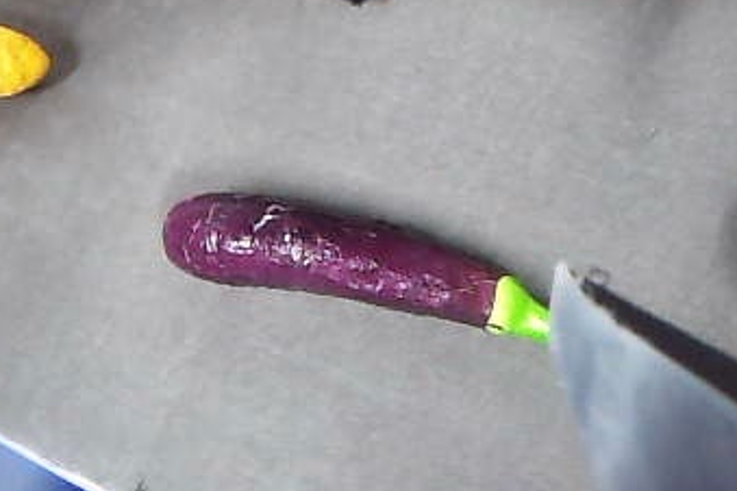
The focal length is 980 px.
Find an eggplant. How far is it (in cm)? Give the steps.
Pixel: (231, 240)
Edge pixels: (164, 226), (526, 290)
Size in pixels = √((526 - 164)² + (290 - 226)²) = 368 px
Actual size ≈ 15.1 cm
Depth = focal length · actual size / size in pixels = 980 · 15.1 / 368 = 40.2 cm
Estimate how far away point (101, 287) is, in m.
0.46
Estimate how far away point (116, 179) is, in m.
0.48
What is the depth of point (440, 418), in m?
0.39
